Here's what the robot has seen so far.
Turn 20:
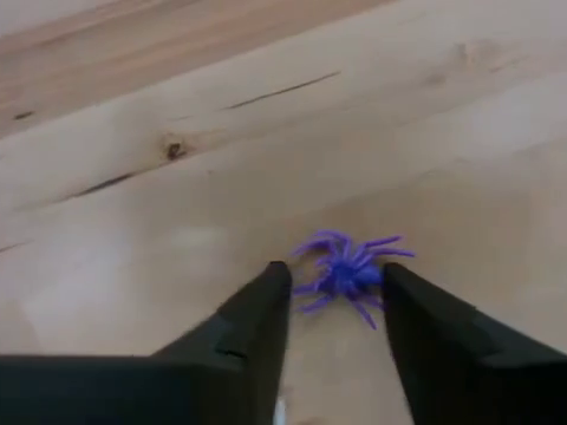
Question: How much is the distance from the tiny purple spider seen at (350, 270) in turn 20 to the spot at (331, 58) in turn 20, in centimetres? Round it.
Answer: 5 cm.

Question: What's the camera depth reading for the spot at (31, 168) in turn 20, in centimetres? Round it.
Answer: 10 cm.

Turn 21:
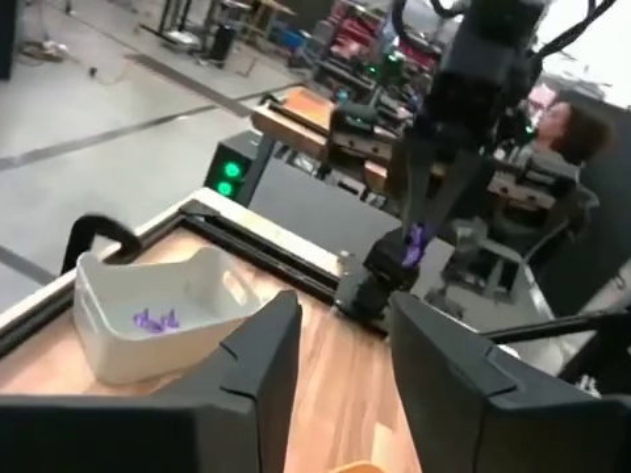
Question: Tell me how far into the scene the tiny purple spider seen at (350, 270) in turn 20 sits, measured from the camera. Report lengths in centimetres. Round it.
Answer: 10 cm.

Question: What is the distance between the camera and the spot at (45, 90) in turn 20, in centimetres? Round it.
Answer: 10 cm.

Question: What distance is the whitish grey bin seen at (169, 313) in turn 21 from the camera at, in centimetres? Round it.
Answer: 56 cm.

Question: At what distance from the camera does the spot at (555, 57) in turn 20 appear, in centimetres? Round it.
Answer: 8 cm.

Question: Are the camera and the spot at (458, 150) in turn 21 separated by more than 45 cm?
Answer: No.

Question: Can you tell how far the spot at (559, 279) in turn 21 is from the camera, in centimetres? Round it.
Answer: 352 cm.

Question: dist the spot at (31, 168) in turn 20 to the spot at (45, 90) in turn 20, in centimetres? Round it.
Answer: 2 cm.

